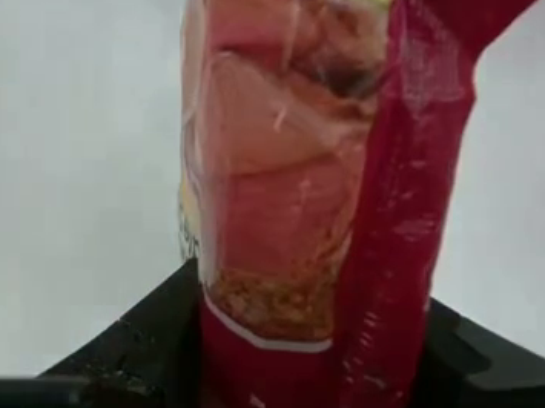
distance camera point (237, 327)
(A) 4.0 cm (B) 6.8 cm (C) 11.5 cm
B
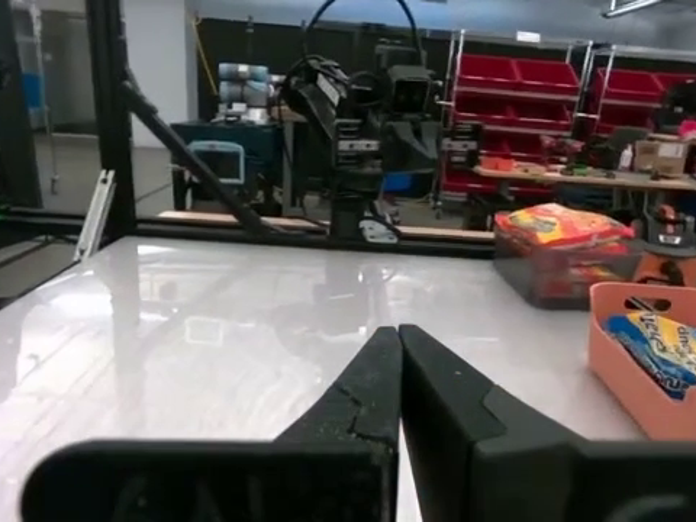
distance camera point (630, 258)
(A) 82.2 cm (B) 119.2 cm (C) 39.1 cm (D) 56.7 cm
D
